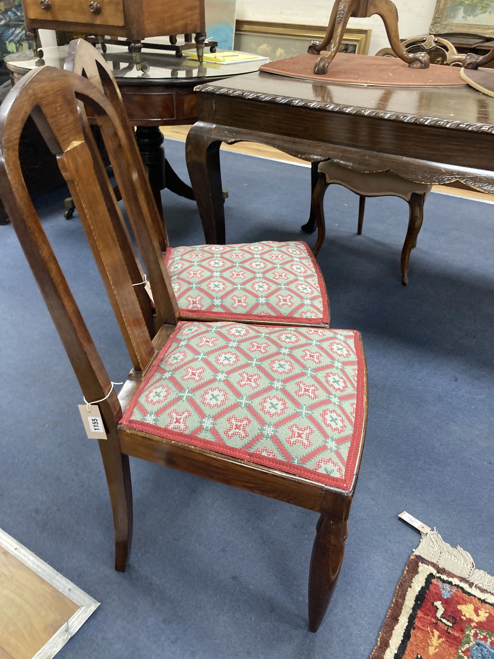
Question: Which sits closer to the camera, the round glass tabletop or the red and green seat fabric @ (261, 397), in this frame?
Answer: the red and green seat fabric

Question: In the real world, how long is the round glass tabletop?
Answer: around 0.8m

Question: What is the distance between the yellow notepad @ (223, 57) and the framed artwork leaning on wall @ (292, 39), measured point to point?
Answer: around 1.8m

